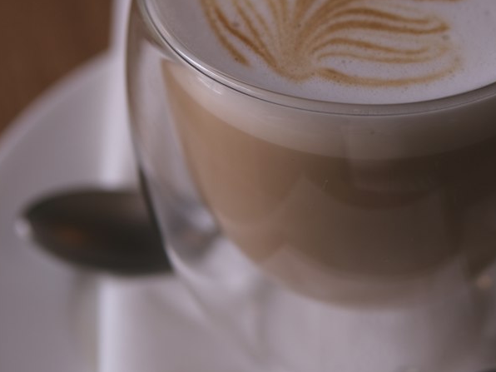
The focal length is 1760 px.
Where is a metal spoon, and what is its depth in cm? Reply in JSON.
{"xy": [96, 230], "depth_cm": 34.5}
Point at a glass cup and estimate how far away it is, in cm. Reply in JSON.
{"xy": [377, 200], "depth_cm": 30.1}
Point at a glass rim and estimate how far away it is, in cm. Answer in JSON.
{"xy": [377, 110], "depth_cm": 28.2}
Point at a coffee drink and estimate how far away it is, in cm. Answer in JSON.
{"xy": [361, 60], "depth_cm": 29.5}
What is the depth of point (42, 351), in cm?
32.8
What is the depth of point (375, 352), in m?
0.337
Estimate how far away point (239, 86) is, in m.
0.289
